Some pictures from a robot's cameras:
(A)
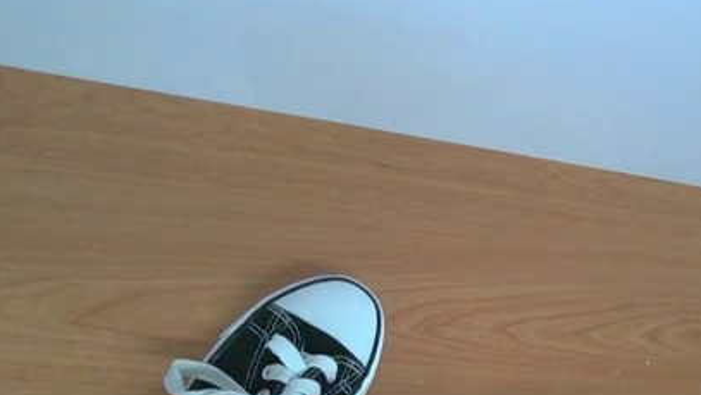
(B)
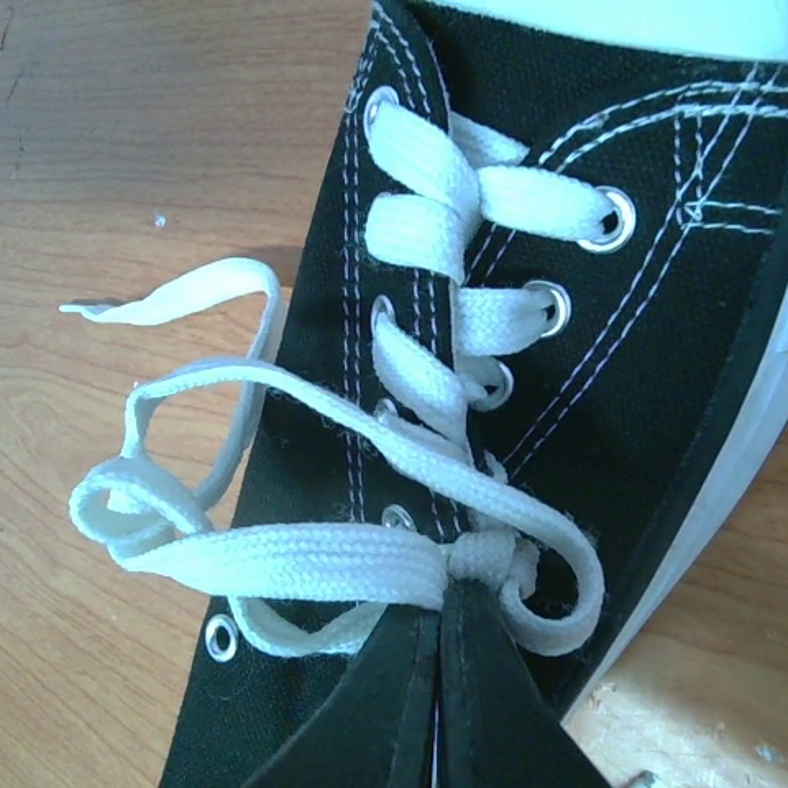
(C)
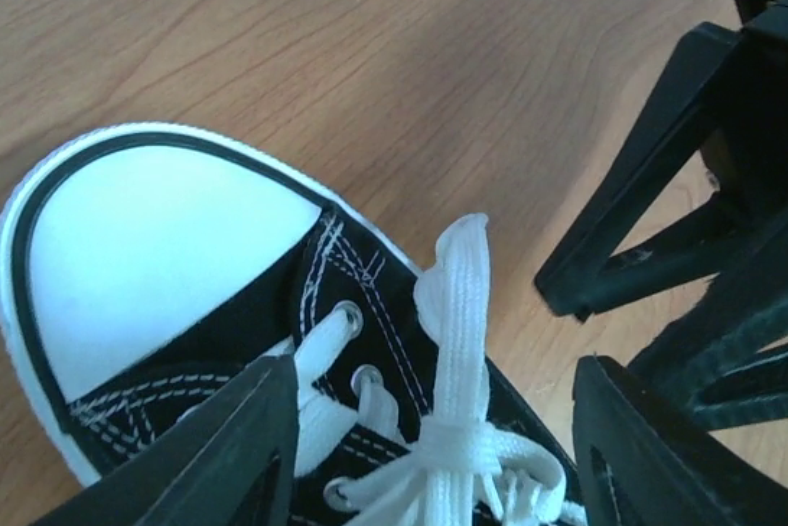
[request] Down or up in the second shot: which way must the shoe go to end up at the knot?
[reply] down
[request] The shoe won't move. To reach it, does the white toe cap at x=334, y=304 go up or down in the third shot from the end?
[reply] down
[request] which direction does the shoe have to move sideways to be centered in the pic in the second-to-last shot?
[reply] left
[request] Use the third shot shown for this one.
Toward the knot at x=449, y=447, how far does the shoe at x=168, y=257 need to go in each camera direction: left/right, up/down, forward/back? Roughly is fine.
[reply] right: 0.06 metres / down: 0.04 metres / back: 0.01 metres
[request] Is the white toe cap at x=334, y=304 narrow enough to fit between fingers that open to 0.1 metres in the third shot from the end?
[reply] yes
